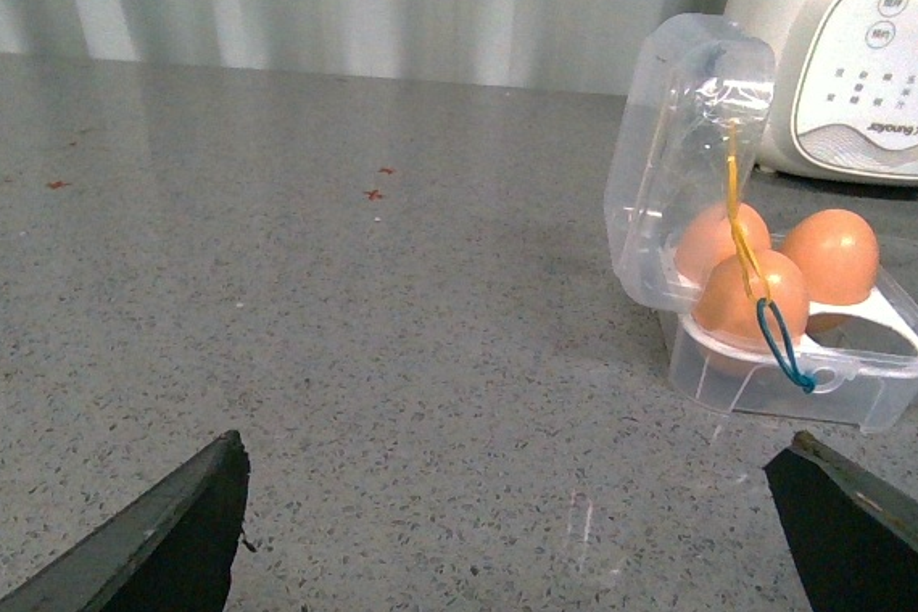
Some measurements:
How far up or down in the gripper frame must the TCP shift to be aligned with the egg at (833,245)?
Down by 4.1 cm.
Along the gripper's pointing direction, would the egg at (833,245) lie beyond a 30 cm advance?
Nope.
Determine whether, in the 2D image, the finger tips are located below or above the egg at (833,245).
Below.
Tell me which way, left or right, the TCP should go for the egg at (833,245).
right
